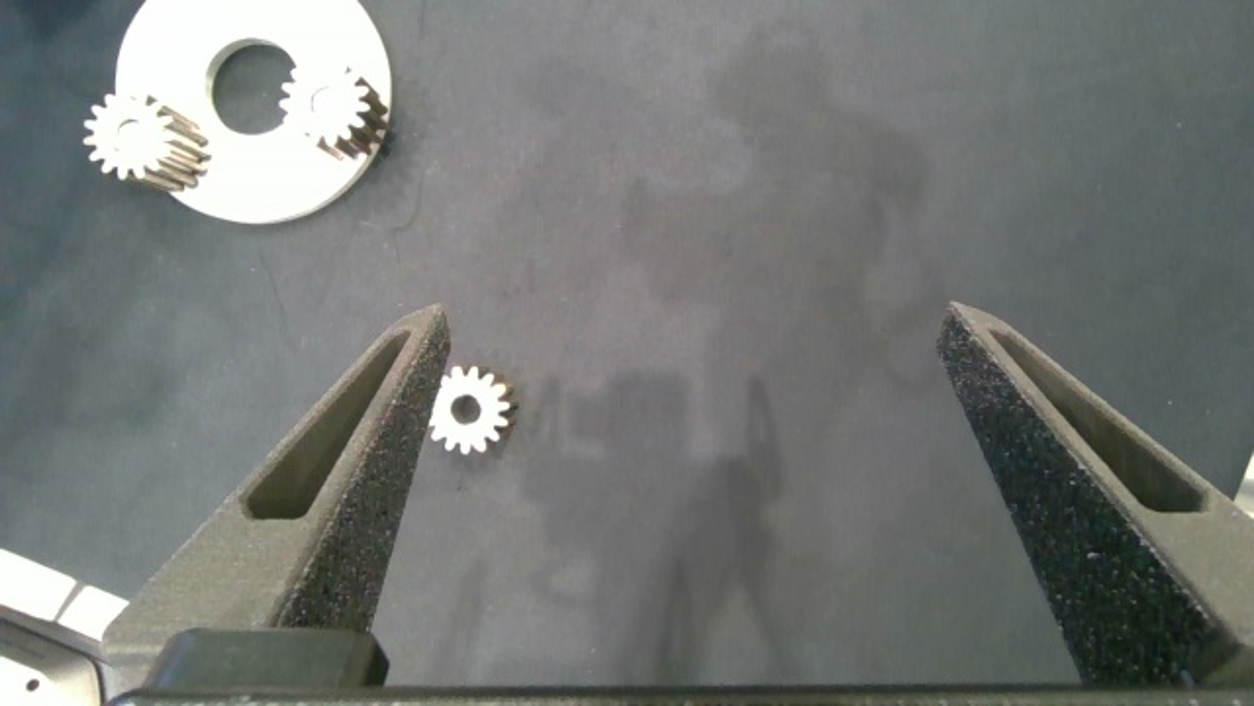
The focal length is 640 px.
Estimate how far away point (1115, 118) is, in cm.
32.9
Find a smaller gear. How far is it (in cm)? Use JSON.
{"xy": [473, 410], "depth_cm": 31.1}
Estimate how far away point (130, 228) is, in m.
0.326
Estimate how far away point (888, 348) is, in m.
0.328
